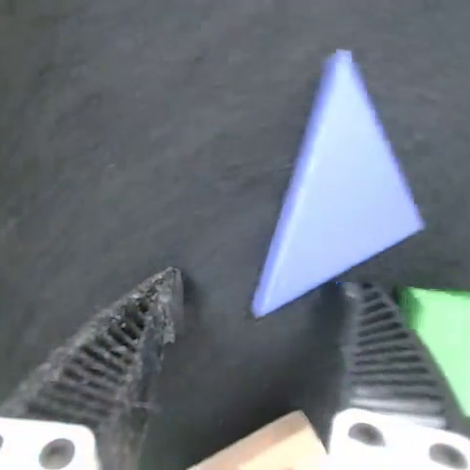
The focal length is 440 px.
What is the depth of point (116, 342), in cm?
9.9
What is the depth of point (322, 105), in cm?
11.3
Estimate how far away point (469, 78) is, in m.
0.118
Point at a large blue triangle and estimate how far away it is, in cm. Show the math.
Pixel: (349, 208)
Edge pixels: (292, 180), (421, 220)
Size in pixels = sqrt((421 - 292)^2 + (220 - 180)^2) = 135 px
True size: about 3.8 cm
Depth = focal length * true size / size in pixels = 440 * 3.8 / 135 = 12.4 cm
